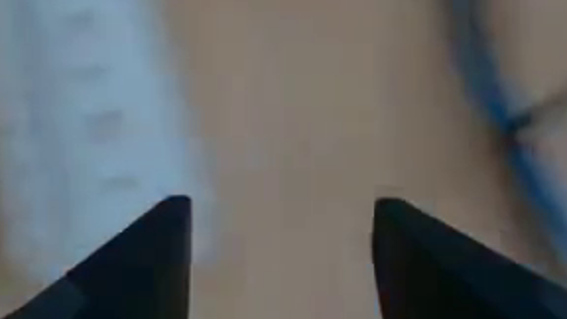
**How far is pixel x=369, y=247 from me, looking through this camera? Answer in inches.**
9in.

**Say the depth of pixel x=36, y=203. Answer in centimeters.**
23cm.

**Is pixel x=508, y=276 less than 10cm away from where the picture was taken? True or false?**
True.

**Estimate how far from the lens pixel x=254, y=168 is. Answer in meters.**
0.24m.

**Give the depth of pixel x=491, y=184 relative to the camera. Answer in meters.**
0.24m.

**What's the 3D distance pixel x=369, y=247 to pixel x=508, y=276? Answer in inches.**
6in.

